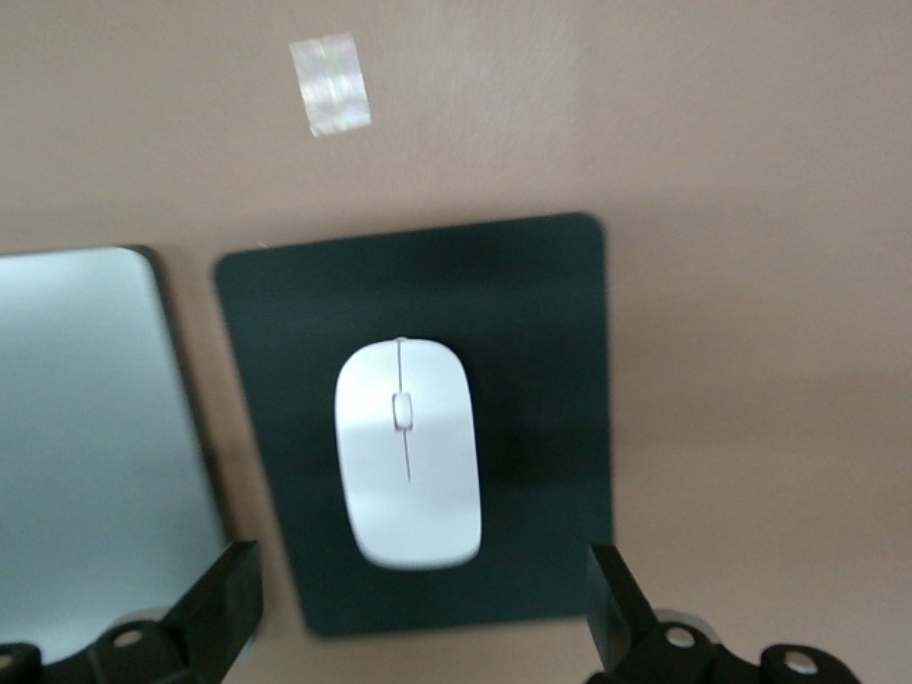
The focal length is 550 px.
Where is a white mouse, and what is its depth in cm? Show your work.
Pixel: (403, 402)
Endpoints: (340, 460), (475, 447)
Apparent span = √((475 − 340)² + (460 − 447)²) = 136 px
Real span ≈ 6.2 cm
Depth = focal length × real span / apparent span = 550 × 6.2 / 136 = 25.1 cm
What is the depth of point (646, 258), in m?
0.229
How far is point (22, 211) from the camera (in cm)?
22.1
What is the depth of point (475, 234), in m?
0.225
